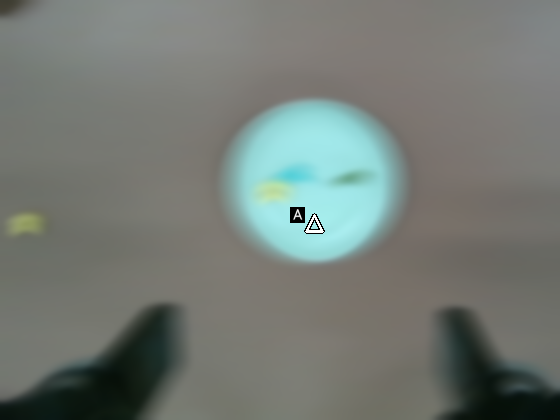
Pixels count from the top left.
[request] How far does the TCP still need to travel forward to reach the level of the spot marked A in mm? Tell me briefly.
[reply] Roughly 403 mm ahead of the tips.
